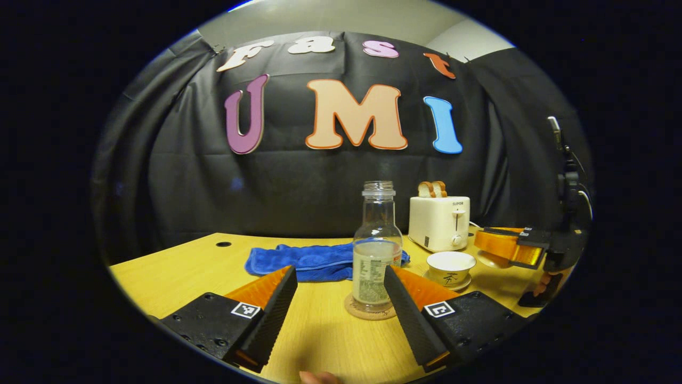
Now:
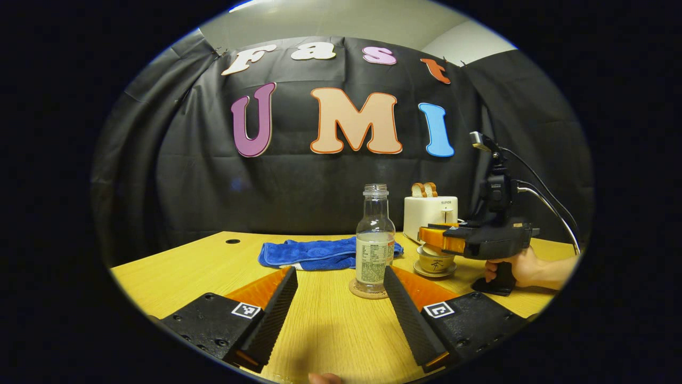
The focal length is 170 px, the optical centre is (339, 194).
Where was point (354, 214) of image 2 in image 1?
[354, 216]
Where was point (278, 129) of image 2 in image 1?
[272, 123]
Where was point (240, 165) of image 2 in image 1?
[233, 162]
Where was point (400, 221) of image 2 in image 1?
[405, 223]
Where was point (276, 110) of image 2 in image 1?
[270, 104]
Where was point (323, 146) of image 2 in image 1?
[320, 141]
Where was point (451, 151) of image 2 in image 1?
[459, 148]
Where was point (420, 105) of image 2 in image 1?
[425, 99]
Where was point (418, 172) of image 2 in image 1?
[425, 169]
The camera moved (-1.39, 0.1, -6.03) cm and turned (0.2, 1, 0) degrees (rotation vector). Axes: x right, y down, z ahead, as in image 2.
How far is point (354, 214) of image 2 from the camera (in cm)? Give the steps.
In image 1: (354, 216)
Lens distortion: small
With the camera's turn undone = (354, 216) rotated by (-0.2, -1, 0) degrees = (351, 217)
Disparity in x = 351 - 354 = -3 px, too small to triangulate
Estimated depth ≈ 66.9 cm
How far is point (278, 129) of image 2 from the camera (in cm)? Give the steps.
In image 1: (272, 123)
Lens distortion: too large to triangulate
Estimated depth ≈ 60.9 cm
